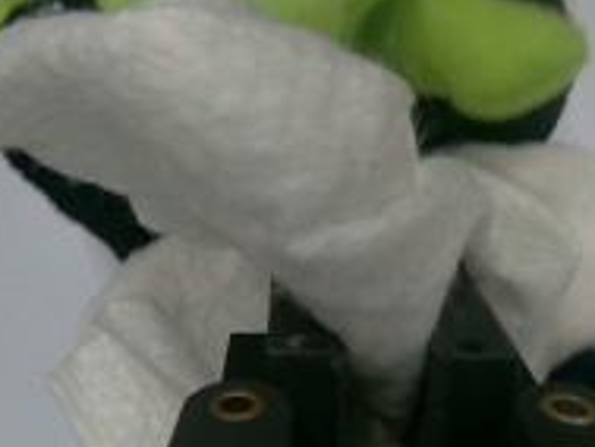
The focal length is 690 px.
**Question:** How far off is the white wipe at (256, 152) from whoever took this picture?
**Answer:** 0.069m.

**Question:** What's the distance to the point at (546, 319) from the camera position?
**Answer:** 0.096m.

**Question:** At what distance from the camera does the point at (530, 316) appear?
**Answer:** 0.095m.

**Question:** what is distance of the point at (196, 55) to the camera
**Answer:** 0.067m.

